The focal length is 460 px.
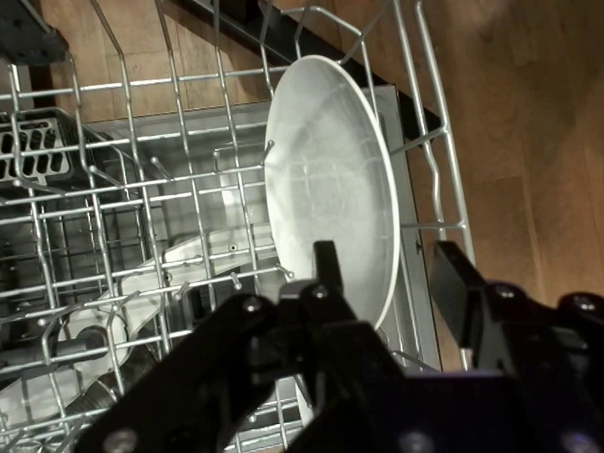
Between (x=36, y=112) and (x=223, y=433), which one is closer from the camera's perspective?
(x=223, y=433)

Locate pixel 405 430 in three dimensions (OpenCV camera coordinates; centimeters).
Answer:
(1.6, 3.2, 7.1)

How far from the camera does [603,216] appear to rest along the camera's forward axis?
3.738 ft

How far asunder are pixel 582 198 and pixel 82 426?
1.178 meters

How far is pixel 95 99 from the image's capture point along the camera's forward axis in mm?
965

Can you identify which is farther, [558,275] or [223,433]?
[558,275]

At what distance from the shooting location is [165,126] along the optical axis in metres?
0.779

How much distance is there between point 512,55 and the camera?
1.118 meters

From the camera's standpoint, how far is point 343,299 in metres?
0.125

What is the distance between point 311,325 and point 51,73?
40.73 inches

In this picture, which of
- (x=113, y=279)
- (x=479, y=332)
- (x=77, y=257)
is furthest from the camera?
(x=77, y=257)

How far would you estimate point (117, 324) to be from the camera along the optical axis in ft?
1.330

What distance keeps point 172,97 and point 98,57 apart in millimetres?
171

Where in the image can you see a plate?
[333,169]

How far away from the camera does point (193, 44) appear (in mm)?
1011

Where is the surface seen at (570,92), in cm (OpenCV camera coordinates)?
(66.4, -33.2, 113.7)

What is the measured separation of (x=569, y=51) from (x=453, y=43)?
0.986 ft

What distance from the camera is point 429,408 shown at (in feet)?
0.259
